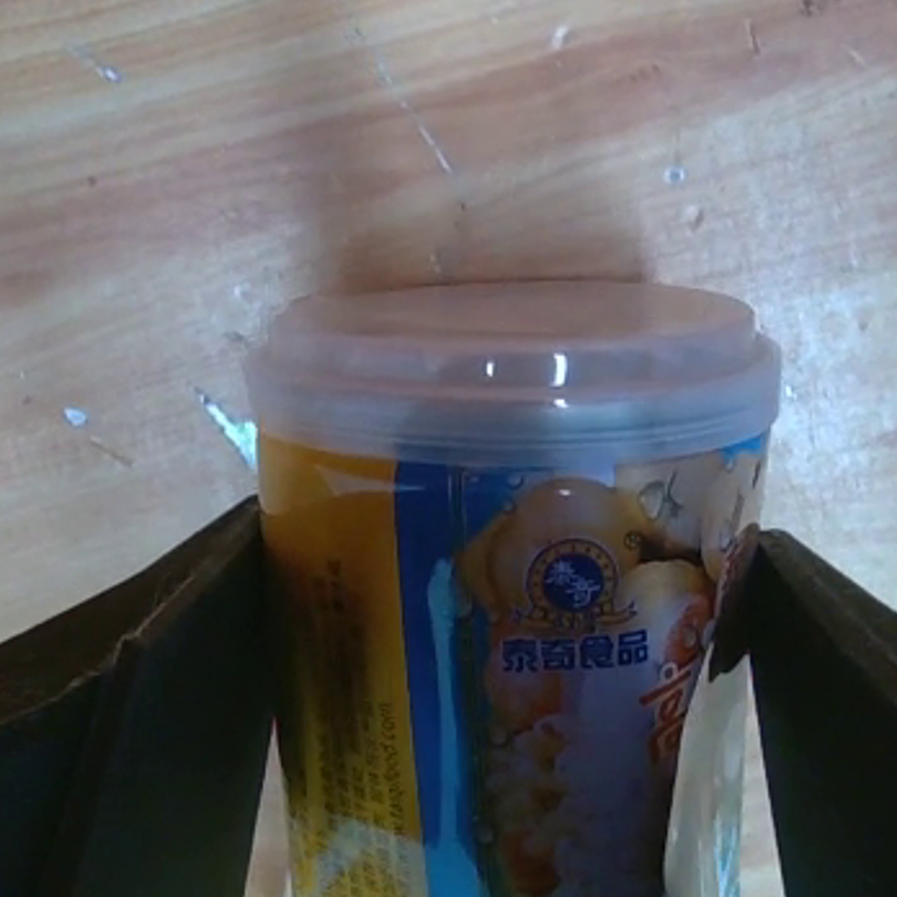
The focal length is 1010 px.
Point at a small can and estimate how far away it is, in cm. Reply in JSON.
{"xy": [516, 470], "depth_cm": 10.1}
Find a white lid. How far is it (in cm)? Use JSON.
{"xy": [540, 375], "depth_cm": 10.9}
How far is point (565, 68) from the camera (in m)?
0.154
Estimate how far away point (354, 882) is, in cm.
11.6
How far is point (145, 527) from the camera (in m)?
0.168
